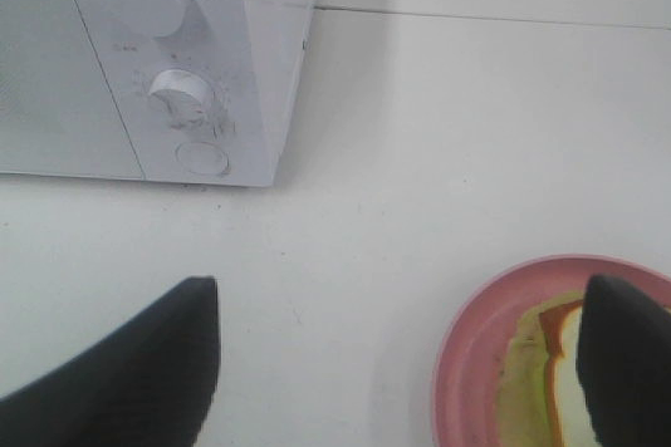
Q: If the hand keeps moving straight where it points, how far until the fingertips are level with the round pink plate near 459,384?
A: Roughly 8.1 inches
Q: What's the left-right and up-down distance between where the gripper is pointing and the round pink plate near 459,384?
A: 1.5 inches right, then 7.6 inches down
